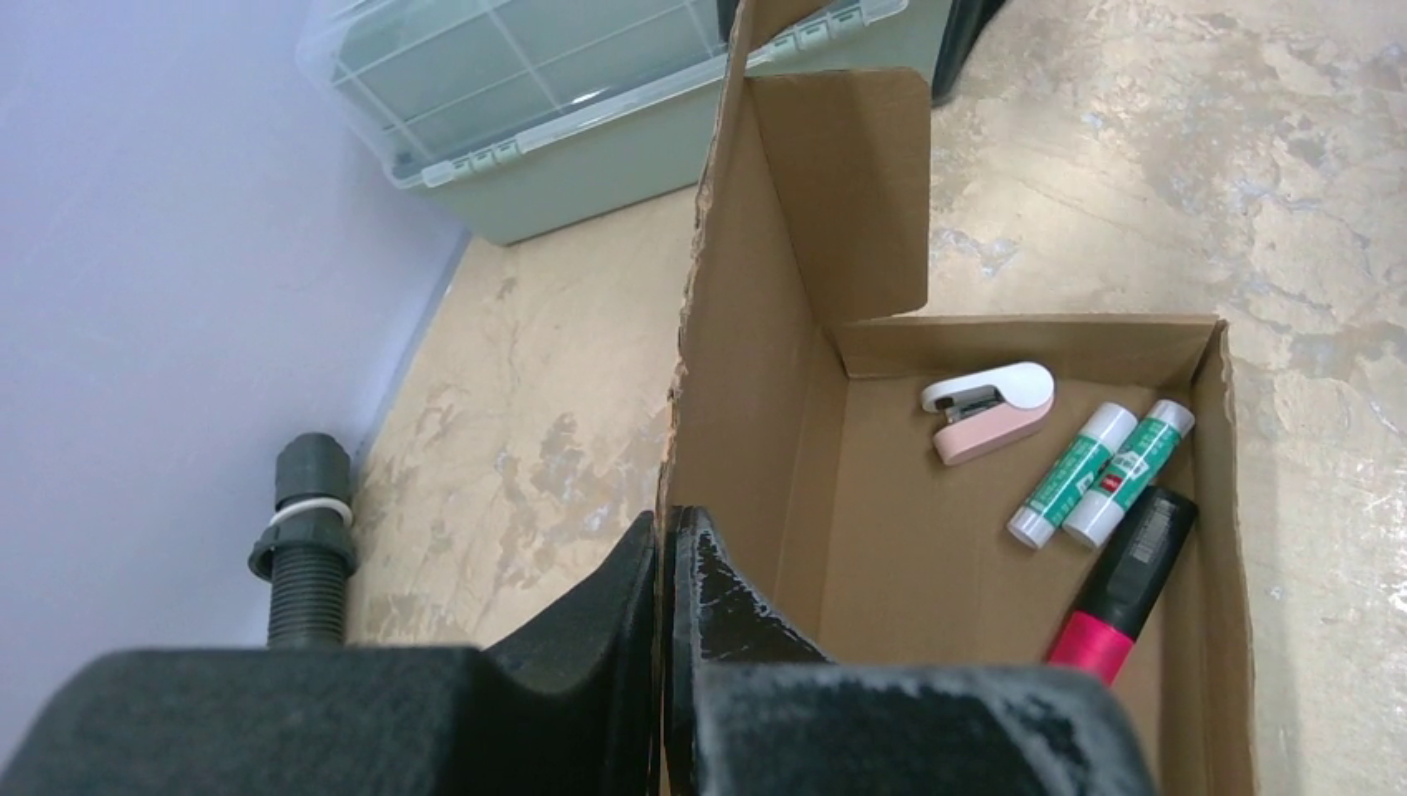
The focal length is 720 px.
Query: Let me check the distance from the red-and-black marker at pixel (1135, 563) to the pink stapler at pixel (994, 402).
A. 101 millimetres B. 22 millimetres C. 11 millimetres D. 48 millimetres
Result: A
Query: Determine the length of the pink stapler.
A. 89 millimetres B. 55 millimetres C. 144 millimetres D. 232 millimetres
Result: B
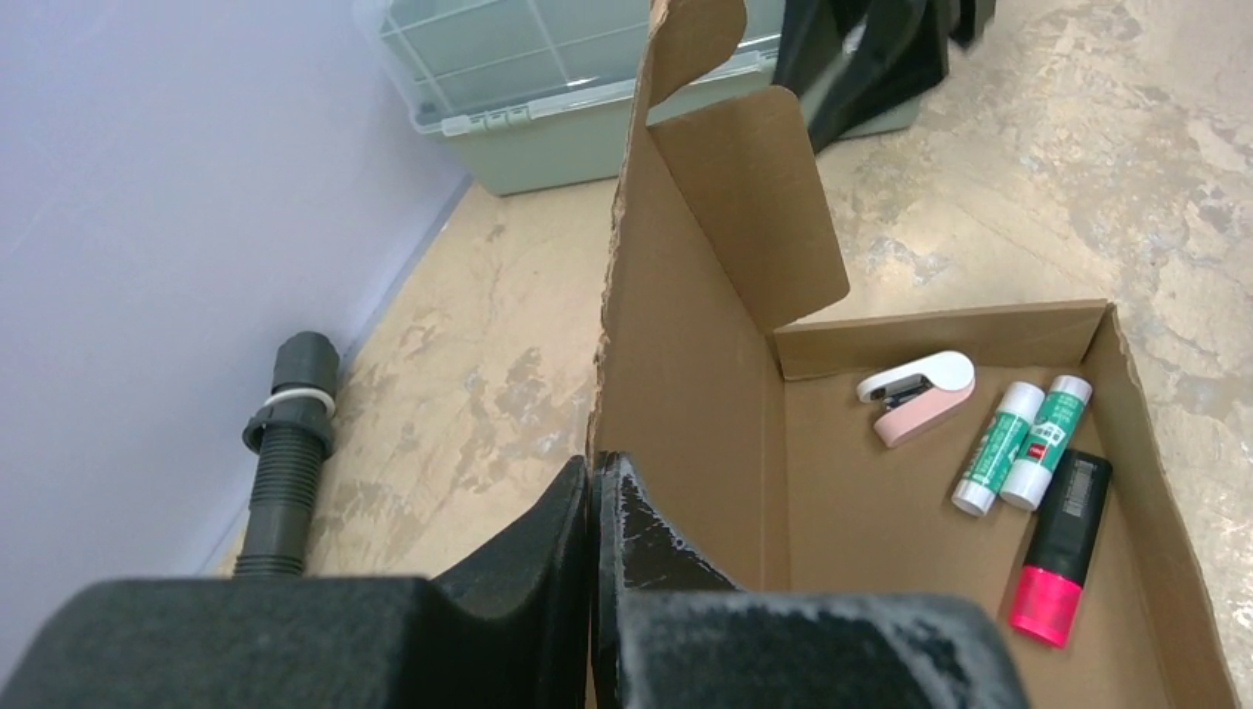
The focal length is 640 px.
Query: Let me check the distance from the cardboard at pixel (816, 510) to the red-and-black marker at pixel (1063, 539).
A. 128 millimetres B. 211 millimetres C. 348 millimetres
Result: A
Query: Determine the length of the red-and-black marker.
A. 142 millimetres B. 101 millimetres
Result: B
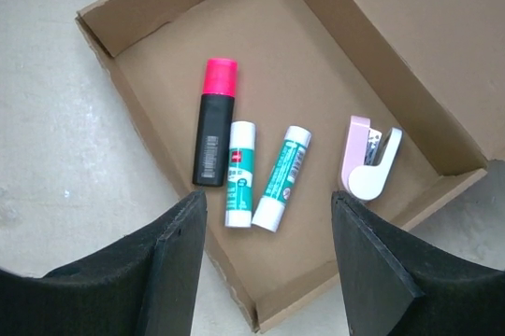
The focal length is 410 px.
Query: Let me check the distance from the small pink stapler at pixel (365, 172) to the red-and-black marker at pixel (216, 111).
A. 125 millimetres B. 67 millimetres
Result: A
